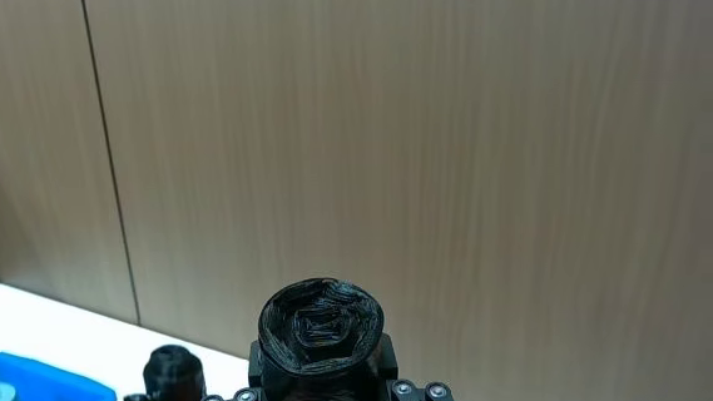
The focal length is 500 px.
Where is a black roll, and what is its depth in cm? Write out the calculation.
Location: (321, 325)
Edges: (264, 371), (376, 363)
Apparent size = sqrt((376 - 264)^2 + (371 - 363)^2) = 112 px
Actual size: about 3.1 cm
Distance = focal length * actual size / apparent size = 500 * 3.1 / 112 = 13.8 cm
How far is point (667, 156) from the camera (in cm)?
34.2
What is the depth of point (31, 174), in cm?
71.0
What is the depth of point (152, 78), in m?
0.551
